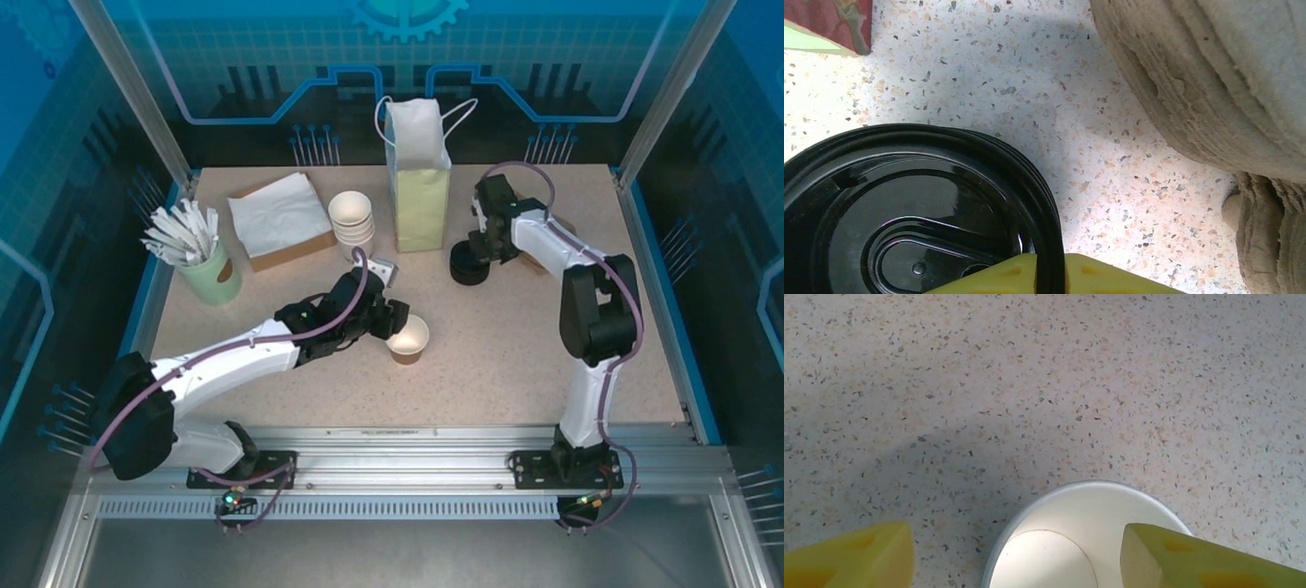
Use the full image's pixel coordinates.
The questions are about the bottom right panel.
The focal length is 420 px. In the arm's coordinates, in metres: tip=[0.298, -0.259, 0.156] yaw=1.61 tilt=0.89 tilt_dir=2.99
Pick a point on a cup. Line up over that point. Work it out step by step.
Cup: pixel (1081, 563)
Going straight down, the gripper lands at: (959, 555)
Error right in the picture ≈ 0.067 m
Error up in the picture ≈ -0.004 m
Picture right, in the arm's axes = (cos(yaw), sin(yaw)) = (cos(1.61), sin(1.61)) = (-0.039, 0.999)
Picture up, in the arm's axes = (-sin(yaw), cos(yaw)) = (-0.999, -0.039)
Move = error right · picture right + error up · picture up = 0.067 · (-0.039, 0.999) + (-0.004) · (-0.999, -0.039) = (0.001, 0.067) m
New position = tip + move = (0.298, -0.259) + (0.001, 0.067) = (0.299, -0.192) m
Length of the move = √(0.001² + 0.067²) = 0.067 m
Lined up before the move (within 0.02 m)? 0.067 ≥ 0.02, so no
